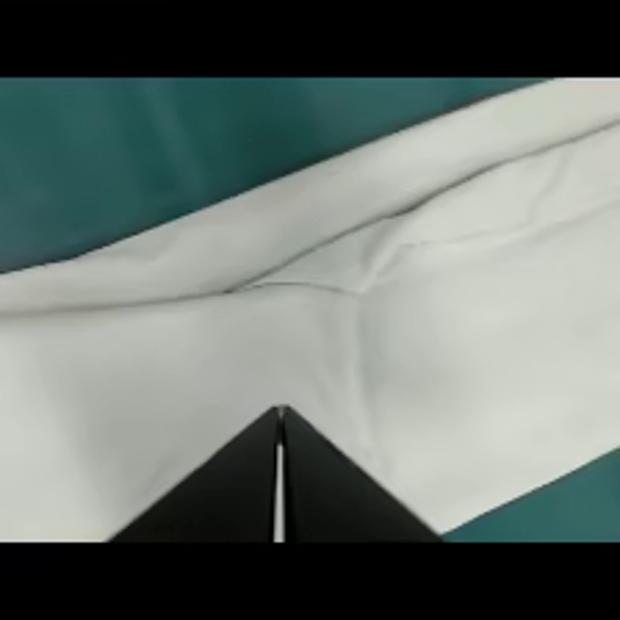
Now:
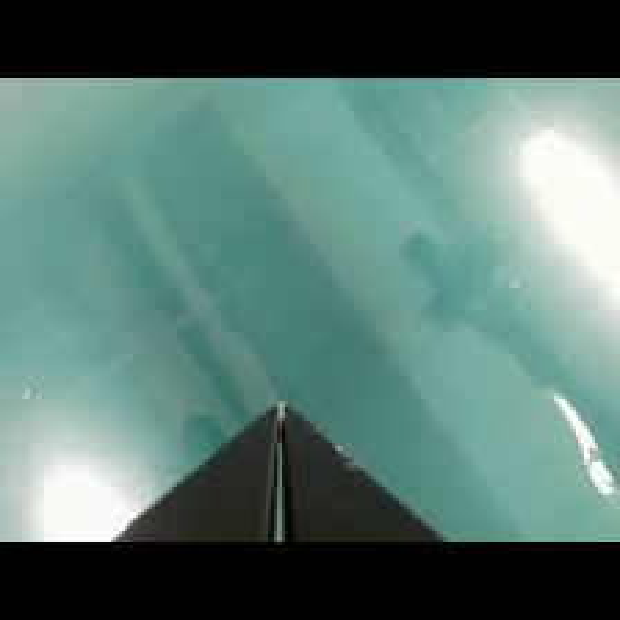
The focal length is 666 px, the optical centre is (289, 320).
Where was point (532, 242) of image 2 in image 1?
out of view
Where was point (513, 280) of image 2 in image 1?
out of view
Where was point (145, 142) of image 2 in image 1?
out of view
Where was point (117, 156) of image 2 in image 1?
out of view
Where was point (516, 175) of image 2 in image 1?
out of view
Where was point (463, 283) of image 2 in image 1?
out of view
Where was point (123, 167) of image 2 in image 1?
out of view
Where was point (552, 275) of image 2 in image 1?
out of view
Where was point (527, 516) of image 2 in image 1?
out of view
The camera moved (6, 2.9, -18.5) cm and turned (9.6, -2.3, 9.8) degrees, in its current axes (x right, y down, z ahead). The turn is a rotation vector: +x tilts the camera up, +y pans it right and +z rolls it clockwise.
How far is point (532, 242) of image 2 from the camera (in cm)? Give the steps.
Match in image 1: out of view, so can't triangulate
Depth by eye ≈ 51.6 cm
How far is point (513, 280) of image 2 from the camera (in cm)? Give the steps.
Match in image 1: out of view, so can't triangulate
Depth by eye ≈ 50.7 cm
